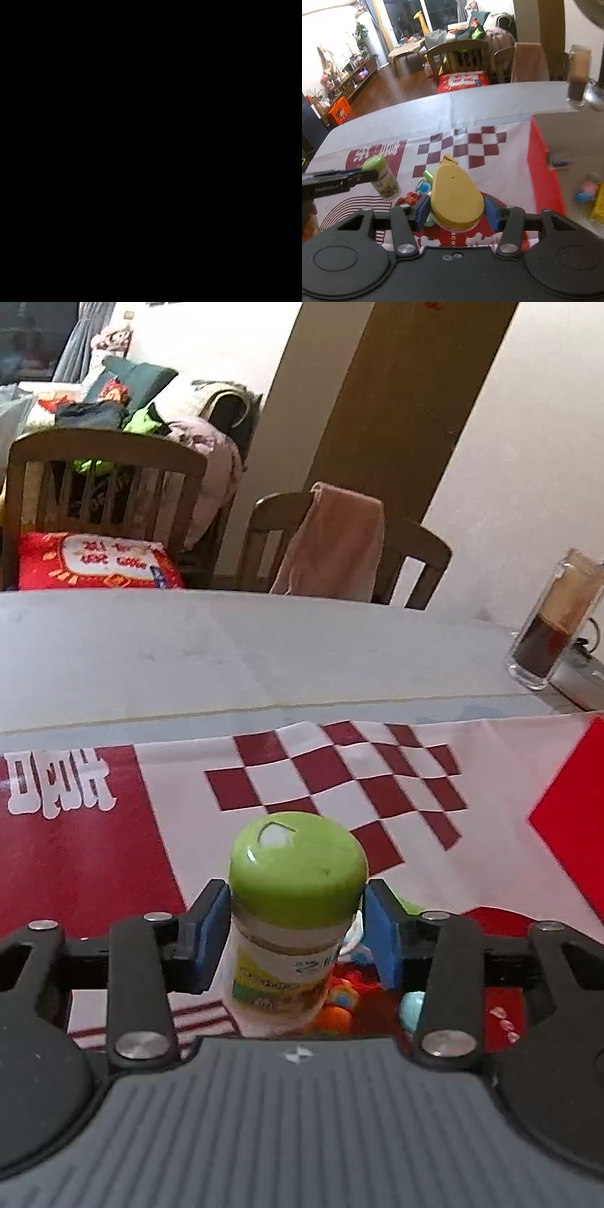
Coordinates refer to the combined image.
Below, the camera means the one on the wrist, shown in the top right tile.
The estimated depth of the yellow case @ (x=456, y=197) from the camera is 13.1 cm.
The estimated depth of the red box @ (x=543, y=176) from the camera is 21.4 cm.
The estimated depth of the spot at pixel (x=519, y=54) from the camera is 76.0 cm.
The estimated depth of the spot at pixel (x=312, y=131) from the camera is 178.4 cm.
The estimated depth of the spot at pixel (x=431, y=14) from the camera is 342.0 cm.
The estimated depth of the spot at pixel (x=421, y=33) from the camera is 363.6 cm.
